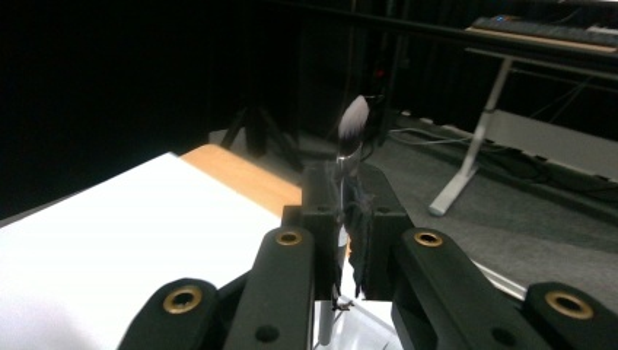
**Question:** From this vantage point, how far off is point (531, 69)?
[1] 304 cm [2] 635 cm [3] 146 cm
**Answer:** [3]

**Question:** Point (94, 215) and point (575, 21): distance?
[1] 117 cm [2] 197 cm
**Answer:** [2]

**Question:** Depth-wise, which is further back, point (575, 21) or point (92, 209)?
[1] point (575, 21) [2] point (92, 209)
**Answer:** [1]

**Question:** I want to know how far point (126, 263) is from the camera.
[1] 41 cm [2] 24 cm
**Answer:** [1]

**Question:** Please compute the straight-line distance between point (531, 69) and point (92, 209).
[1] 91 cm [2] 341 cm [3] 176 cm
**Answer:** [3]

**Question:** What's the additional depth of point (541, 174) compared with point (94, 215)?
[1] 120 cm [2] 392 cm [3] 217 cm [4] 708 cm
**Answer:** [1]

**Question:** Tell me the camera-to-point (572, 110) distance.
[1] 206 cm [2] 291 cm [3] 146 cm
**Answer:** [3]

